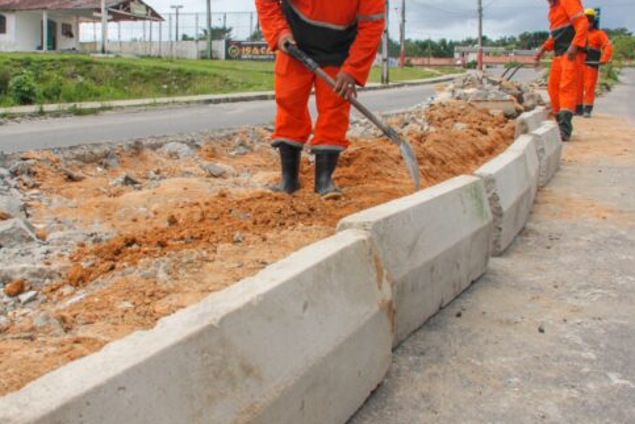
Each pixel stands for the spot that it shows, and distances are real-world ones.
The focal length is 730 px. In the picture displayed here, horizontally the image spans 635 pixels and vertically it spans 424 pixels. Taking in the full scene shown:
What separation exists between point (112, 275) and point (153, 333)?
1882mm

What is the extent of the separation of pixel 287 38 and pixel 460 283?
79.5 inches

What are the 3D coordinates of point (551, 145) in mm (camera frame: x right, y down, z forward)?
(2351, -674, 7532)

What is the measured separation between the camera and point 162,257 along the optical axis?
12.4ft

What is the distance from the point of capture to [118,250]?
13.4 feet

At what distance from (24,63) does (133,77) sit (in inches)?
165

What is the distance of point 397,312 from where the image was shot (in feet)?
10.5

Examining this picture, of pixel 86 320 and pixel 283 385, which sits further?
pixel 86 320

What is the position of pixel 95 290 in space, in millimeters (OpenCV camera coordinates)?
(-1082, 382, 3523)

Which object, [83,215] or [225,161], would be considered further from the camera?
[225,161]

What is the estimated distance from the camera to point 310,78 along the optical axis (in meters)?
5.09

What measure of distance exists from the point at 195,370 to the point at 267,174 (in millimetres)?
5274

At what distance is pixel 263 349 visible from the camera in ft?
7.10

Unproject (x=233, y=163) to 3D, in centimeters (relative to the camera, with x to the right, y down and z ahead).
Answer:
(-93, -53, 807)

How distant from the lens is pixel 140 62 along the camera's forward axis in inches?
1186

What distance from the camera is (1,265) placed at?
4023 millimetres

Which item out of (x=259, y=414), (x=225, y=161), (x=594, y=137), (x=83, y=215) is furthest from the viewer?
(x=594, y=137)

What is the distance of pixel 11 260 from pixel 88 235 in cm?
63

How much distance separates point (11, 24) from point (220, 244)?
37.7m

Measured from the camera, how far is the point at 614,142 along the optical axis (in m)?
10.4

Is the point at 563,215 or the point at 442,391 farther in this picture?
the point at 563,215

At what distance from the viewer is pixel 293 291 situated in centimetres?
238

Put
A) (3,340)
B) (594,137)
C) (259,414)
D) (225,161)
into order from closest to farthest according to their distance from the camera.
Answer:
1. (259,414)
2. (3,340)
3. (225,161)
4. (594,137)
